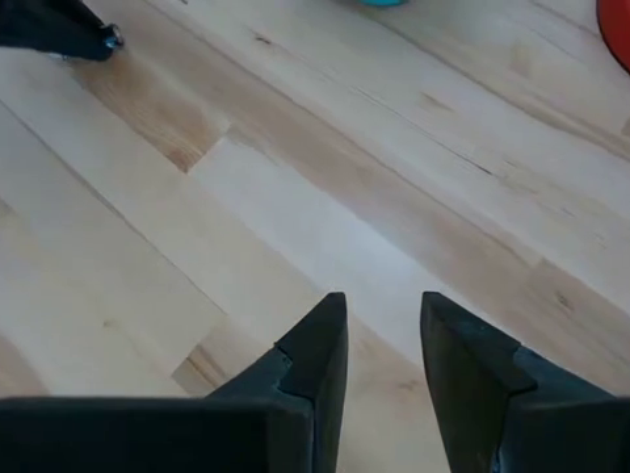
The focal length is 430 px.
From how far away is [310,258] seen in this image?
0.782 feet

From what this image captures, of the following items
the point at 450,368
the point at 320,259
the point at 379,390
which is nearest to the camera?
the point at 450,368

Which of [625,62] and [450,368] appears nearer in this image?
[450,368]

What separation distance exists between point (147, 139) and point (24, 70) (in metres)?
0.12

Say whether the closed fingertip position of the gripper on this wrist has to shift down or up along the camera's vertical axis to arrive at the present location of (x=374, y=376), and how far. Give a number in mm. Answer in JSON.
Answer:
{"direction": "down", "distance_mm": 50}

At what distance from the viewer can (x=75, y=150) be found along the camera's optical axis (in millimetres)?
287

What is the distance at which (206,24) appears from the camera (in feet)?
0.99

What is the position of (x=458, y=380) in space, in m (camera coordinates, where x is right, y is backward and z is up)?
(0.026, -0.076, -0.026)

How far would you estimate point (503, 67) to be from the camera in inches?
10.07

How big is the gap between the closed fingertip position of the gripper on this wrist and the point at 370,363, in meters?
0.12

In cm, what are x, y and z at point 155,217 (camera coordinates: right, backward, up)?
(-9.5, -26.2, 1.1)

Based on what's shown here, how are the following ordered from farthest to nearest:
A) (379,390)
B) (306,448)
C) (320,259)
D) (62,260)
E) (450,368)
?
(62,260) > (320,259) > (379,390) > (450,368) > (306,448)

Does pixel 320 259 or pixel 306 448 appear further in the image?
pixel 320 259

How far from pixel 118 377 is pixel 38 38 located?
0.20 metres

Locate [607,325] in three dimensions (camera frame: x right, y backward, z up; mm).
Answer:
(145, -202, -44)

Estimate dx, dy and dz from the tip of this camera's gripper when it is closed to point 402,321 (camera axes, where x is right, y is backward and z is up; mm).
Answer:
(29, -112, -24)

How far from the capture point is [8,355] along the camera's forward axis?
9.81 inches

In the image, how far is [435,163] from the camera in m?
0.24

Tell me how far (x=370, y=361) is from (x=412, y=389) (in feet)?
0.08

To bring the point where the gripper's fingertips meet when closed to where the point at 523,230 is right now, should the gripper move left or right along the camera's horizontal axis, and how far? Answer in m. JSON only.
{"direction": "right", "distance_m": 0.095}

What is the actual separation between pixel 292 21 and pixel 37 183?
19.7 cm

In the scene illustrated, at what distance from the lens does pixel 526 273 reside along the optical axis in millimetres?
216

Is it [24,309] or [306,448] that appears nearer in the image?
[306,448]

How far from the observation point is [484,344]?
74mm

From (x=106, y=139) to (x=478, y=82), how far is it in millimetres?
238

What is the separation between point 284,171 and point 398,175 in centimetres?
6.7

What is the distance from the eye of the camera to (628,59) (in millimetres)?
237
